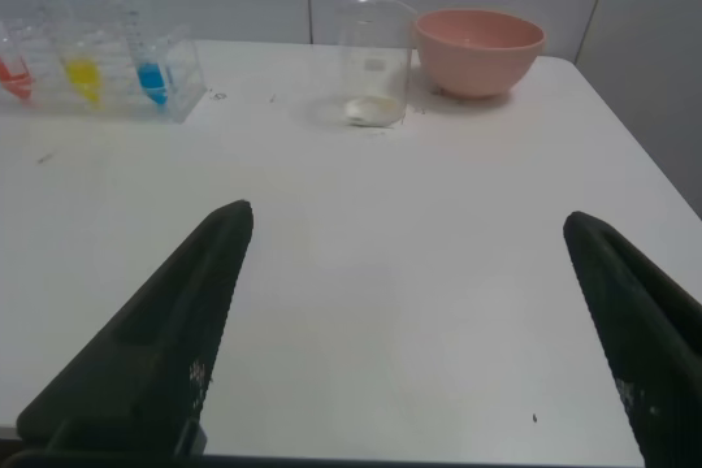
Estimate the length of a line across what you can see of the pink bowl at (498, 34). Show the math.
True size ≈ 12.7 cm
Edges: (419, 53), (538, 53)
Apparent size = 538 - 419 = 119 px
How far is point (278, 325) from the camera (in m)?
0.261
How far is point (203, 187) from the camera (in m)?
0.361
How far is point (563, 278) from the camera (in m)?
0.296
